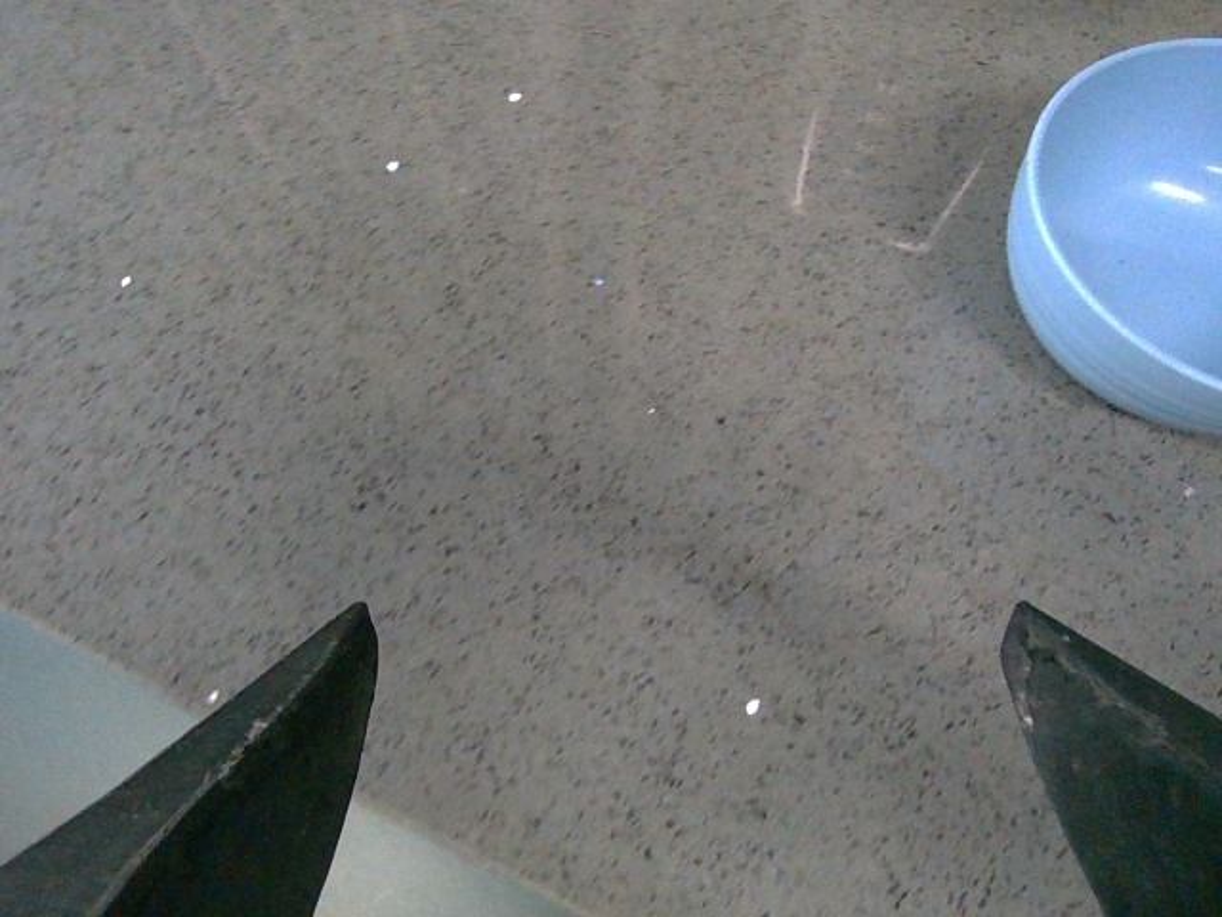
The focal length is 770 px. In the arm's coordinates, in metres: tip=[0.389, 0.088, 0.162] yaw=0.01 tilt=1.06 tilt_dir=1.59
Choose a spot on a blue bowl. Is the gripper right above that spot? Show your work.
Blue bowl: at (1117, 191)
Going straight down, the gripper lands at: (640, 780)
Gap right in the picture ~ 0.180 m
Gap up in the picture ~ 0.202 m
Picture right, in the arm's axes = (cos(yaw), sin(yaw)) = (cos(0.01), sin(0.01)) = (1.000, 0.010)
Picture up, in the arm's axes = (-sin(yaw), cos(yaw)) = (-0.010, 1.000)
Move = gap right * picture right + gap up * picture up = 0.180 * (1.000, 0.010) + 0.202 * (-0.010, 1.000) = (0.178, 0.204) m
New position = tip + move = (0.389, 0.088) + (0.178, 0.204) = (0.567, 0.292) m
Distance to move = sqrt(0.178**2 + 0.204**2) = 0.271 m
Lined up (within 0.02 m)? 0.271 >= 0.02, so no
